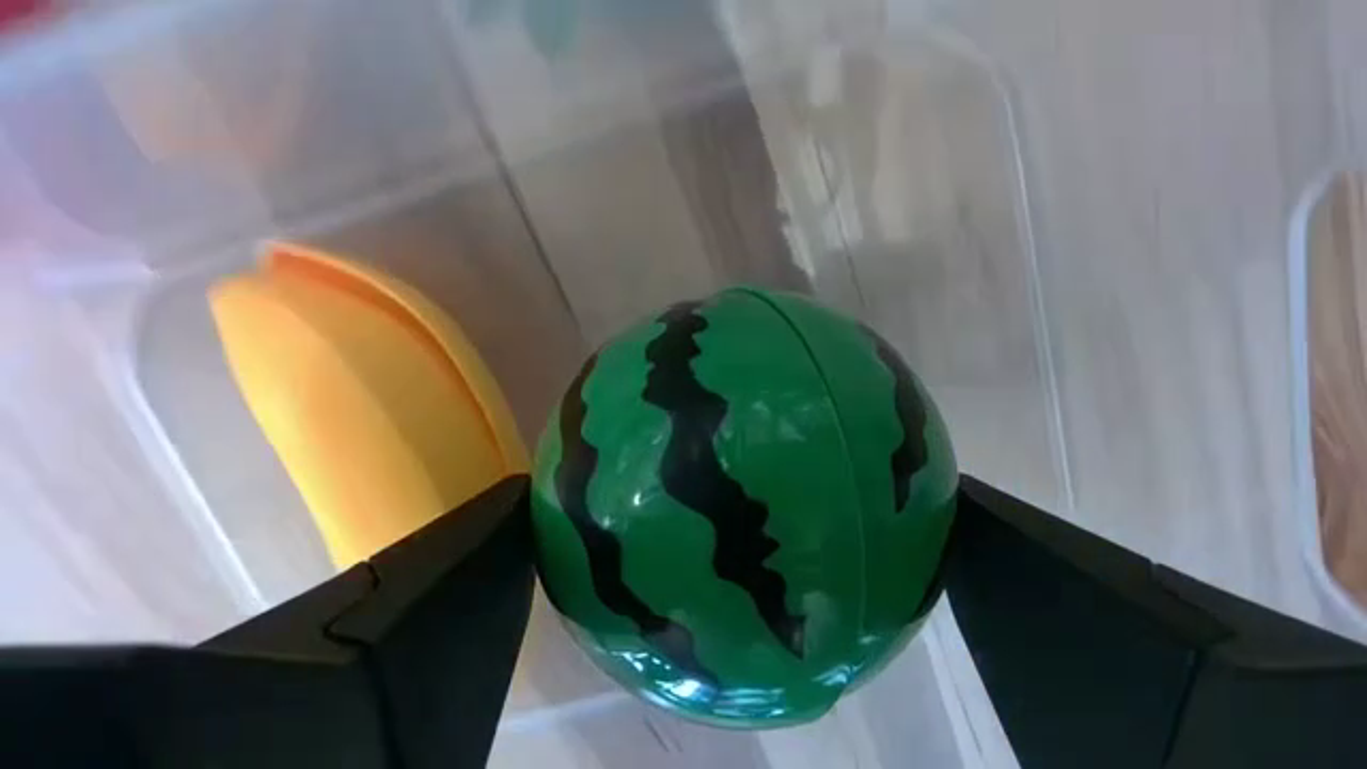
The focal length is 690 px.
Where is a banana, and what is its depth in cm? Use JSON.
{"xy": [351, 417], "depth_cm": 10.5}
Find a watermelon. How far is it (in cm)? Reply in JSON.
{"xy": [744, 507], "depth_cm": 7.9}
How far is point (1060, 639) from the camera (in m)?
0.077
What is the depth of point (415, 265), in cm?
12.7
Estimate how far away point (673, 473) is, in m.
0.079
